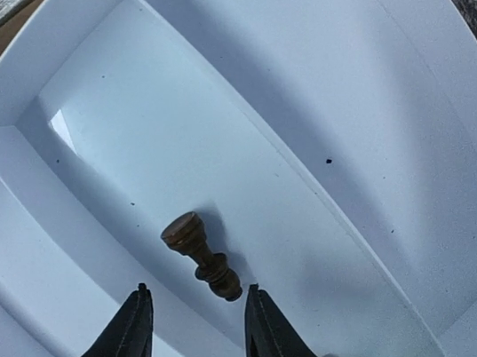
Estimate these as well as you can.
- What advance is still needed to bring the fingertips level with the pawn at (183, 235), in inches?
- 1.1 inches
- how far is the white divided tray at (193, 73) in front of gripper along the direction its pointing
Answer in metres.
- 0.055 metres
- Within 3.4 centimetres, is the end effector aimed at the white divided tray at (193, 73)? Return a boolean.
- False
